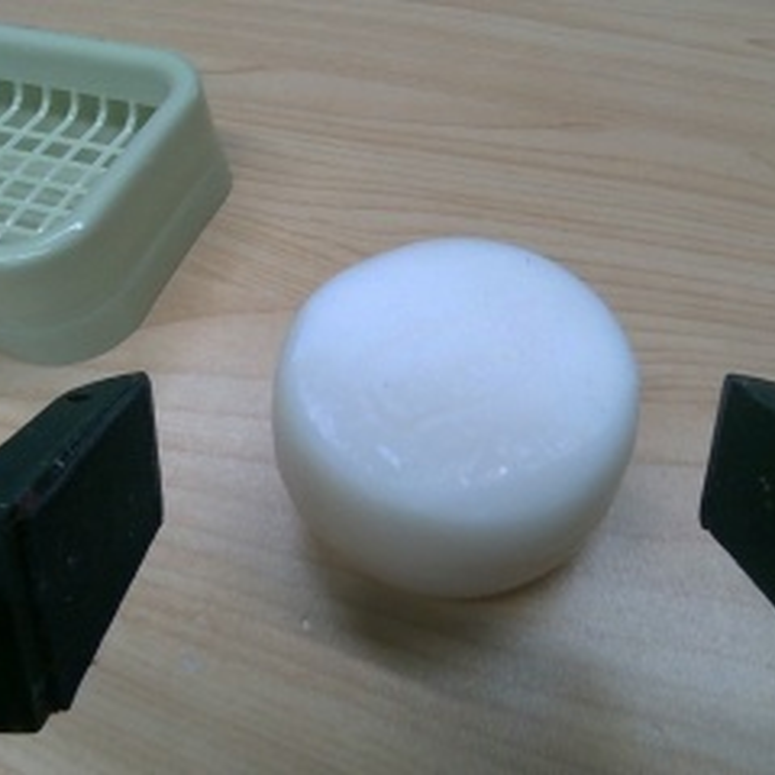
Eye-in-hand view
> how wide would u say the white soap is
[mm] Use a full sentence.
Measured across, the white soap comes to 61 mm.
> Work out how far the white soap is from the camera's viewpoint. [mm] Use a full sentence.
Relative to the camera, the white soap sits at a depth of 114 mm.
